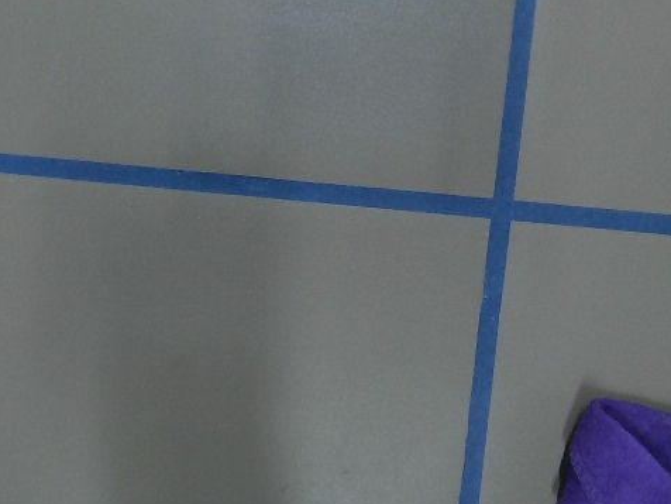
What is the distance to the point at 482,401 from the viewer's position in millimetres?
327

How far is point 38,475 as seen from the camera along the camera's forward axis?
1.051 feet

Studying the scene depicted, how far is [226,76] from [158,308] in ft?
0.394

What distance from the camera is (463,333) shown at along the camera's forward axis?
327mm

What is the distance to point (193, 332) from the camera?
323 millimetres

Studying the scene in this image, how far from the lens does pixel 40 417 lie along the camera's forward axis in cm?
32.1

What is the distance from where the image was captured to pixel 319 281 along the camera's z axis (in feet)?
1.066

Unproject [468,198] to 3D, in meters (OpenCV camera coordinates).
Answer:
(0.065, -0.026, 0.327)

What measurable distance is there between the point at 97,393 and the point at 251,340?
0.083 metres

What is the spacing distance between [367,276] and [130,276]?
11.9 centimetres

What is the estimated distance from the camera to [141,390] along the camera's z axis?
0.322 m

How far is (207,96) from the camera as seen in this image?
324 mm

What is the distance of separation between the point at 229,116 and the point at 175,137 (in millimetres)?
29

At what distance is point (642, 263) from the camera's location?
1.079 ft

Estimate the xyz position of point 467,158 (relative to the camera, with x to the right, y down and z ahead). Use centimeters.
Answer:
(6.4, -4.5, 32.7)

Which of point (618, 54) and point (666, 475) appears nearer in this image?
point (666, 475)

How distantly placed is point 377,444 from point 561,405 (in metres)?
0.093

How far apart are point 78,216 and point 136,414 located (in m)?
0.104

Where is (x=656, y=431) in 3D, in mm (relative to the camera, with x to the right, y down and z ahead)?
(155, 87, 322)

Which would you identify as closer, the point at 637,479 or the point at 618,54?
the point at 637,479
